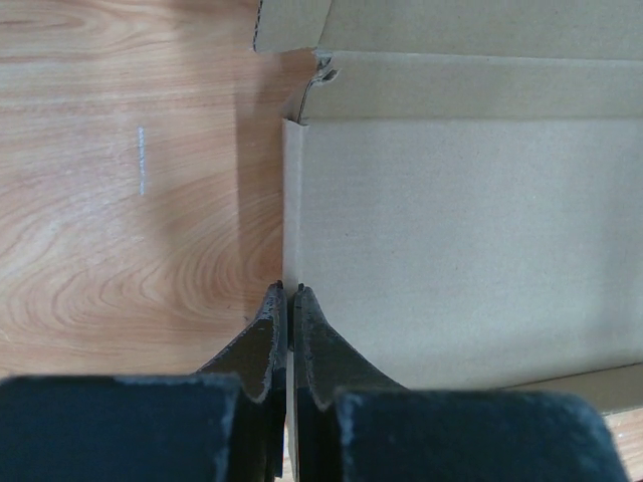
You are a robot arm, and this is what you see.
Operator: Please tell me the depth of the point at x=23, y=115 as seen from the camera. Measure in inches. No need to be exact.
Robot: 5
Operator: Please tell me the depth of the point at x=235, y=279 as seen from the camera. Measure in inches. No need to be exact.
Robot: 6
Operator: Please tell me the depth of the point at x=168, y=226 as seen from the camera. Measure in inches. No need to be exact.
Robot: 6
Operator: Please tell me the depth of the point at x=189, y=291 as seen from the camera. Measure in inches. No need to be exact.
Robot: 6
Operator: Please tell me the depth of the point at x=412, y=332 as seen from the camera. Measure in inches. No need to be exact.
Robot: 8
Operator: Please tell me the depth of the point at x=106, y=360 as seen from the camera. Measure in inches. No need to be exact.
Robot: 6
